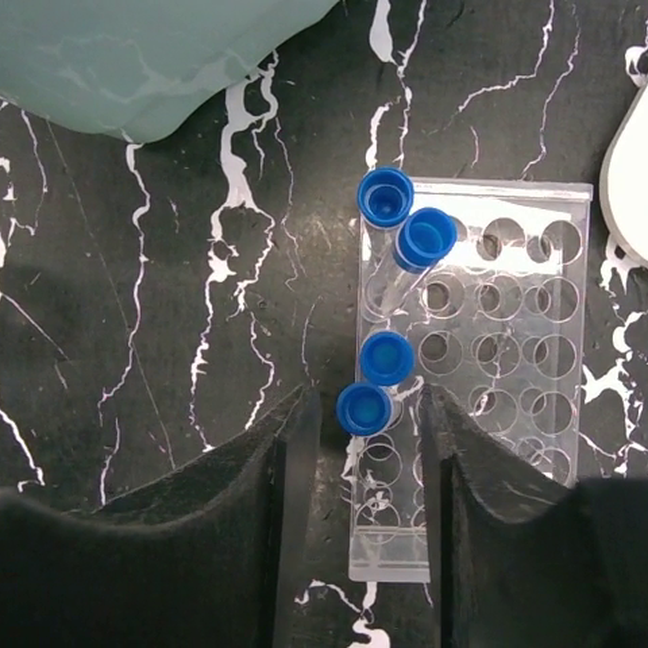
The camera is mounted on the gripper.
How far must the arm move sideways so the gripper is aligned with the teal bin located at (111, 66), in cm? 6.0 centimetres left.
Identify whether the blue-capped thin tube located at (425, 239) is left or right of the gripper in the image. Right.
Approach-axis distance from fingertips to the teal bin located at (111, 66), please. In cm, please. 5.7 centimetres.
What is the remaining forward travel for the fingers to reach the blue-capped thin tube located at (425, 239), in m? 0.027 metres.
